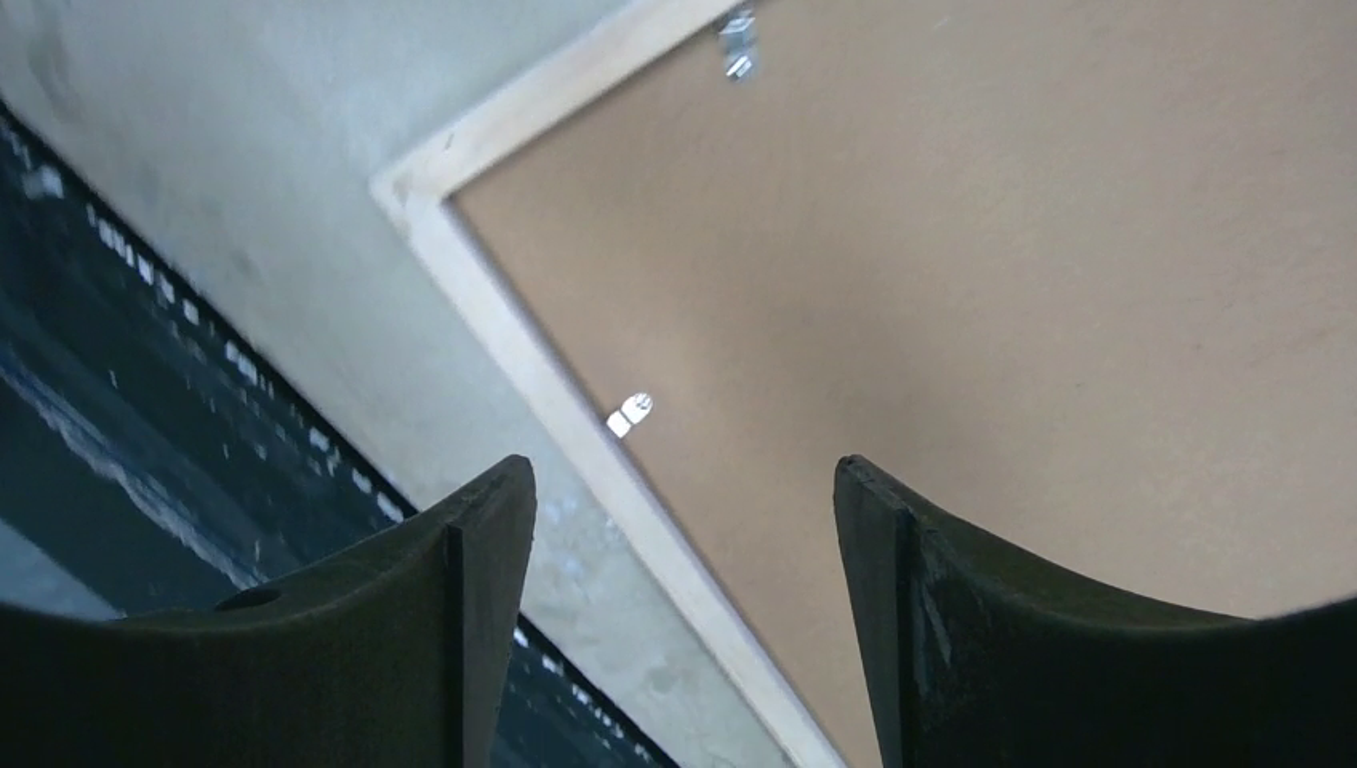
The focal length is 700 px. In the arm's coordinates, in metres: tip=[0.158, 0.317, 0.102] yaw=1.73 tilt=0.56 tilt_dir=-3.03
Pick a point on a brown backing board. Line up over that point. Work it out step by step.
Brown backing board: at (959, 255)
Going straight down, the gripper lands at: (678, 350)
Offset right in the picture: about 0.091 m
Offset up in the picture: about 0.031 m
Picture right, in the arm's axes = (cos(yaw), sin(yaw)) = (cos(1.73), sin(1.73)) = (-0.159, 0.987)
Picture up, in the arm's axes = (-sin(yaw), cos(yaw)) = (-0.987, -0.159)
Move = offset right * picture right + offset up * picture up = 0.091 * (-0.159, 0.987) + 0.031 * (-0.987, -0.159) = (-0.045, 0.085) m
Goal = tip + move = (0.158, 0.317) + (-0.045, 0.085) = (0.113, 0.402) m
Length of the move = sqrt((-0.045)^2 + 0.085^2) = 0.096 m
Lined up before moving (within 0.02 m)? 0.096 >= 0.02, so no
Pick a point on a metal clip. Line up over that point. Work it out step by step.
Metal clip: at (741, 55)
Going straight down, the gripper lands at: (678, 350)
Offset right in the picture: about 0.020 m
Offset up in the picture: about 0.091 m
Picture right, in the arm's axes = (cos(yaw), sin(yaw)) = (cos(1.73), sin(1.73)) = (-0.159, 0.987)
Picture up, in the arm's axes = (-sin(yaw), cos(yaw)) = (-0.987, -0.159)
Move = offset right * picture right + offset up * picture up = 0.020 * (-0.159, 0.987) + 0.091 * (-0.987, -0.159) = (-0.093, 0.005) m
Goal = tip + move = (0.158, 0.317) + (-0.093, 0.005) = (0.065, 0.322) m
Length of the move = sqrt((-0.093)^2 + 0.005^2) = 0.093 m
Lined up before moving (within 0.02 m)? 0.093 >= 0.02, so no
